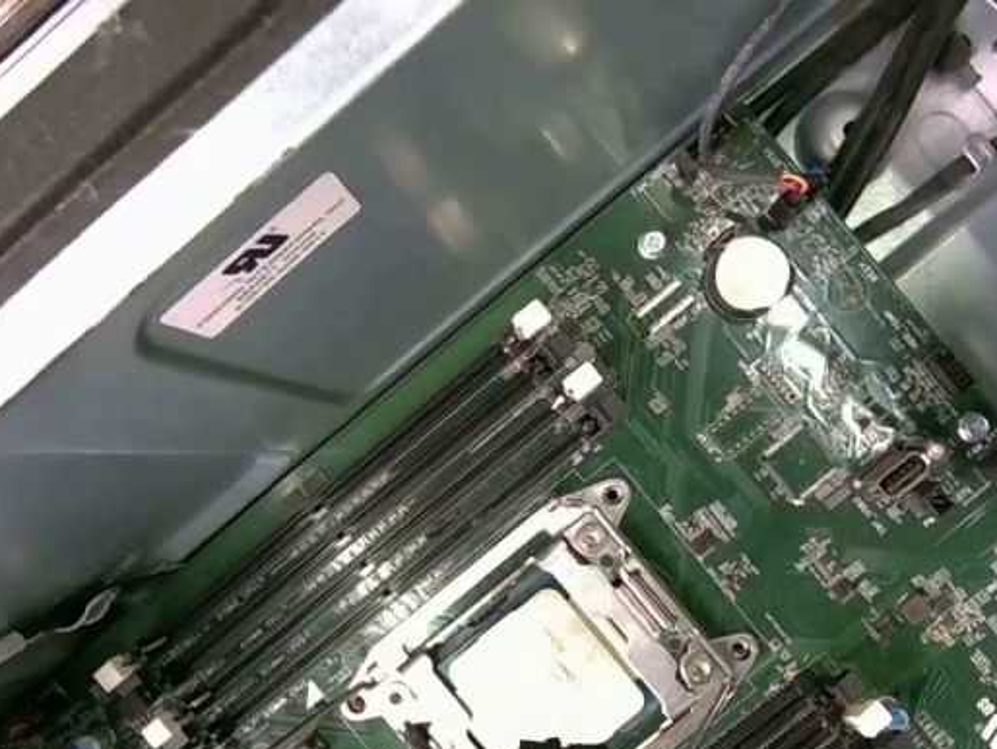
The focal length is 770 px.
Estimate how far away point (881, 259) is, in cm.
22.3
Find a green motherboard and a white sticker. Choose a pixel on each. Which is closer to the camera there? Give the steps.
Green motherboard: at (798, 474), depth ≈ 21.1 cm
White sticker: at (328, 204), depth ≈ 10.5 cm
Comparison: 10.5 < 21.1
Closer to the camera: white sticker
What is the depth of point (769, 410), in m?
0.211
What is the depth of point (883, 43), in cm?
21.9
